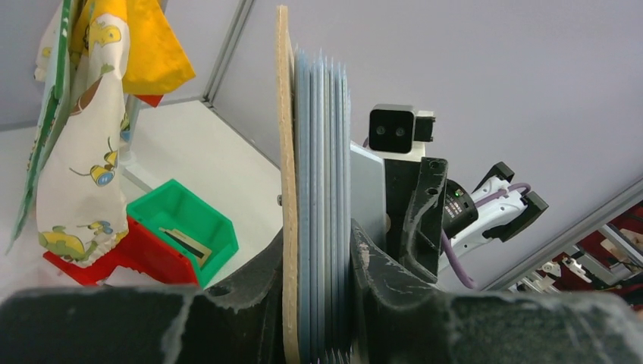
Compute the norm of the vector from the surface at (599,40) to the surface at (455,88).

0.278m

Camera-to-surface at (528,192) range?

0.480m

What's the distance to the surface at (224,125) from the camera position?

0.975m

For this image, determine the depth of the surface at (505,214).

0.463m

